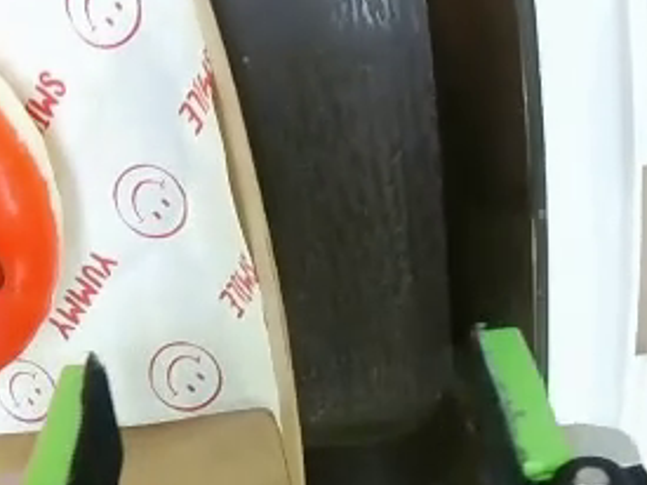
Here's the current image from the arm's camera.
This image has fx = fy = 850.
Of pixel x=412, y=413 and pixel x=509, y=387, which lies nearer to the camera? Pixel x=509, y=387
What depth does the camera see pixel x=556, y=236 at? 40.8 centimetres
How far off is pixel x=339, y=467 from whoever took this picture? 22.6 centimetres
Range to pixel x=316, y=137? 20.1 centimetres
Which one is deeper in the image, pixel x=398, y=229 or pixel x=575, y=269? Pixel x=575, y=269
